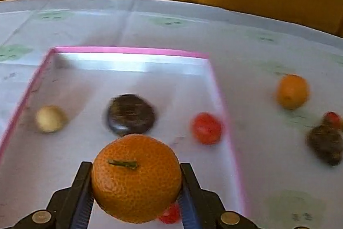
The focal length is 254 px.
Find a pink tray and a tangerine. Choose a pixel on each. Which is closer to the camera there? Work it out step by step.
Pink tray: at (223, 112), depth ≈ 22.3 cm
Tangerine: at (137, 178), depth ≈ 9.4 cm
Depths: 9.4 < 22.3
Answer: tangerine
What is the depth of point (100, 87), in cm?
28.3
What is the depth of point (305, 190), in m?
0.193
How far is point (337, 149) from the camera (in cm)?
20.1
